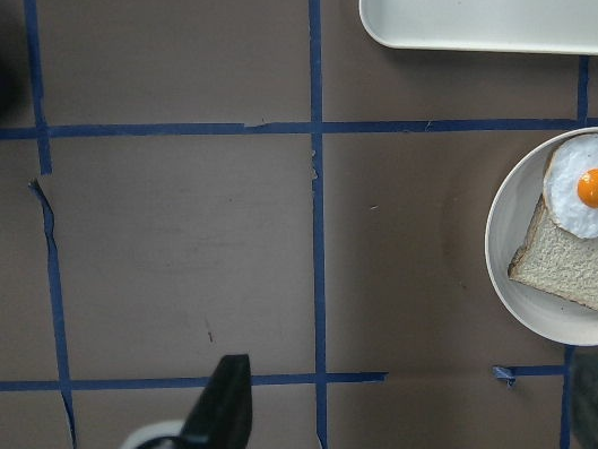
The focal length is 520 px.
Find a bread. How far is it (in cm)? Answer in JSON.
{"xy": [589, 273], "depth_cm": 47.5}
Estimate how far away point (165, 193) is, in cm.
47.0
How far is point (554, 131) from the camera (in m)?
0.476
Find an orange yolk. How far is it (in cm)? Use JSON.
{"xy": [596, 186], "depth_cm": 44.6}
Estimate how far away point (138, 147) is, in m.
0.463
